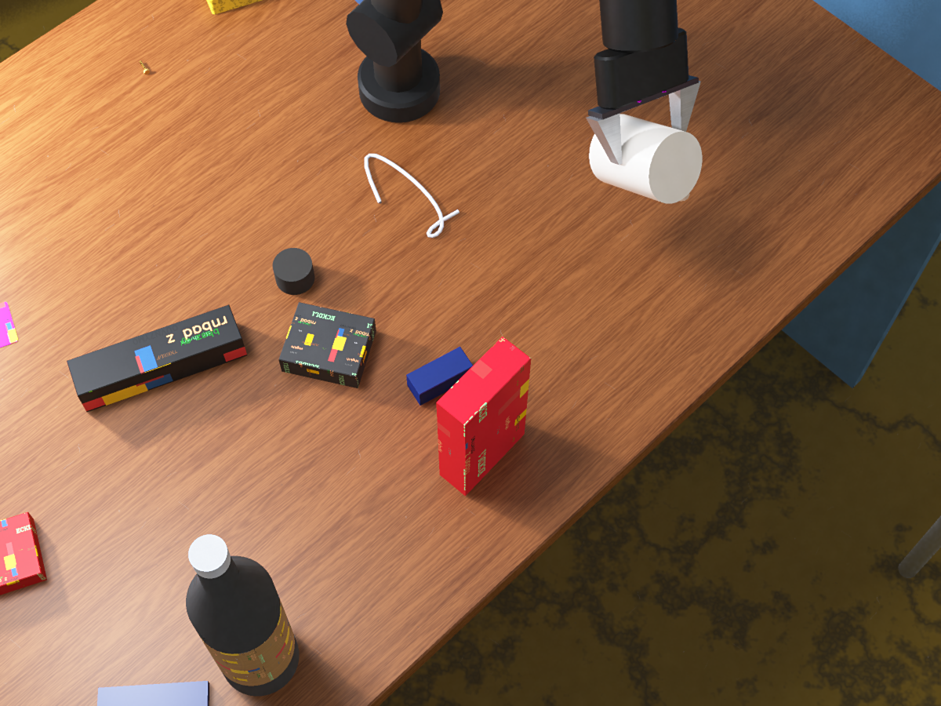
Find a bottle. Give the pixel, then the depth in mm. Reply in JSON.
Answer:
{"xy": [240, 619], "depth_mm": 1122}

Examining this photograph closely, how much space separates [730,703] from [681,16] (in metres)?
0.982

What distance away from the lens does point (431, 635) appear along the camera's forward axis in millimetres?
1328

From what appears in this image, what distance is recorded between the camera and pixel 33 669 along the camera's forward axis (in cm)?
131.2

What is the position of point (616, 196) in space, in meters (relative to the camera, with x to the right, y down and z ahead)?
(0.169, -0.181, 1.570)

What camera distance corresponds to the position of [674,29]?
1312mm

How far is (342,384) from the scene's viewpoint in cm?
145.4

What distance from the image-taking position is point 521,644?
202.3 centimetres

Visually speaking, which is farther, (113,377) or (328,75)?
(328,75)

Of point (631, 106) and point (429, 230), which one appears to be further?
point (429, 230)

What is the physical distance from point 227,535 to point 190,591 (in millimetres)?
238

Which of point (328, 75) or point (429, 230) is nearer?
point (429, 230)

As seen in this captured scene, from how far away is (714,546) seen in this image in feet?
6.875

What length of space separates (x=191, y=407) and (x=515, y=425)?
34.8 cm

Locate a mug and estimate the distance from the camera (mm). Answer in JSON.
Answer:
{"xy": [651, 161], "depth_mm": 1336}

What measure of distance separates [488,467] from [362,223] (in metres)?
0.338

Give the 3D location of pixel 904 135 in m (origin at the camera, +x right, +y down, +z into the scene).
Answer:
(0.515, -0.258, 1.612)

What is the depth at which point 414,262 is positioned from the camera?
152.8cm

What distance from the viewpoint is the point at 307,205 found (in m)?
1.563
